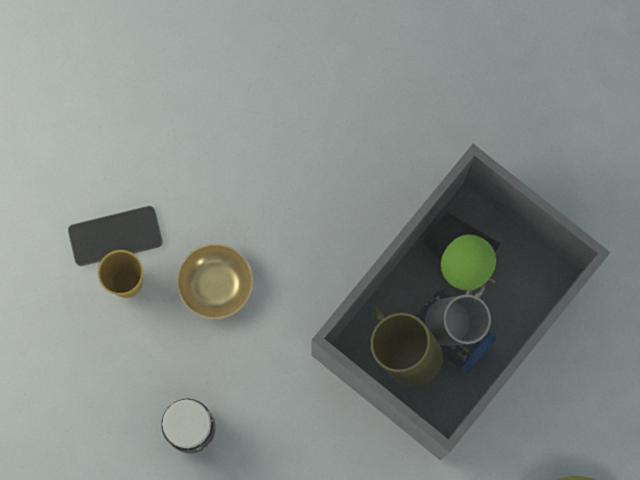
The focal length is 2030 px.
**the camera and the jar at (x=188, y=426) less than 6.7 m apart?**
Yes

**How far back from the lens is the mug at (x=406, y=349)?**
The camera is separated from the mug at (x=406, y=349) by 3.09 m.

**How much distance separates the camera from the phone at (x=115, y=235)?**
The camera sees the phone at (x=115, y=235) at a depth of 3.22 m.

